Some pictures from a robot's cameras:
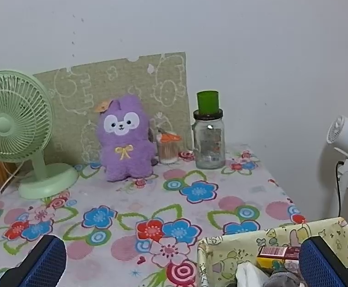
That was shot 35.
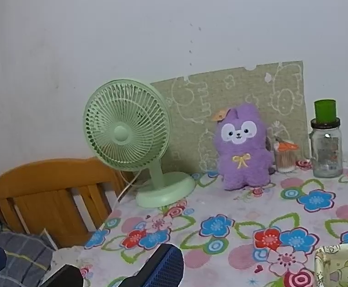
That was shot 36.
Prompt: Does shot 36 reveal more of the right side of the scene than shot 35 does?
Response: no

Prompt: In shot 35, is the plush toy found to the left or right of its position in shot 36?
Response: left

